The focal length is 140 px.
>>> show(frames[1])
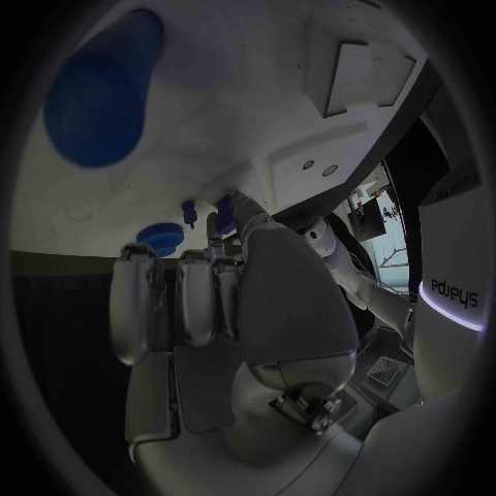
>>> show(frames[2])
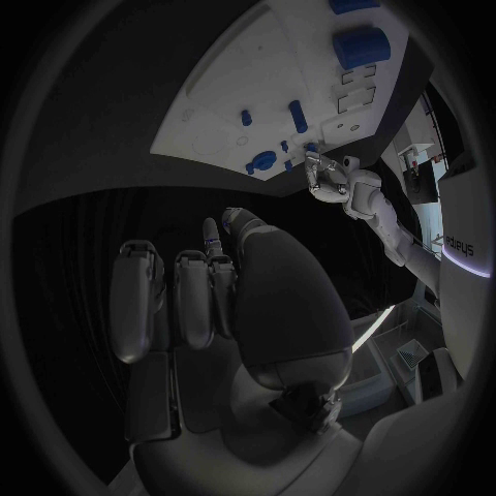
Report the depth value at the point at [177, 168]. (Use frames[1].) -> About 3.4 in.
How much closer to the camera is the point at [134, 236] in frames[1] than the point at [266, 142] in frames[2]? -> 4.9 in.
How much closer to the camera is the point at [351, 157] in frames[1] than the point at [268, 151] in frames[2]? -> 6.1 in.
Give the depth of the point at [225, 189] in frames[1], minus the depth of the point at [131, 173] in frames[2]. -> -3.1 in.
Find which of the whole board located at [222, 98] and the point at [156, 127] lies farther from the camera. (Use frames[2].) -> The point at [156, 127].
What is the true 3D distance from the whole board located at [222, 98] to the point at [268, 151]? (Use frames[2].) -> About 7.5 in.
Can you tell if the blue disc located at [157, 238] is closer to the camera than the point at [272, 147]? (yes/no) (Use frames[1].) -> No.
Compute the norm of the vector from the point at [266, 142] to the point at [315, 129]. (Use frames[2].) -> About 4.2 in.
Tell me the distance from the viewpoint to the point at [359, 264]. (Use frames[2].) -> About 36.8 in.
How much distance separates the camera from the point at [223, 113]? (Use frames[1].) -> About 2.5 in.
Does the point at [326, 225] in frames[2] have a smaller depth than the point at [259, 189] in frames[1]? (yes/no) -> No.
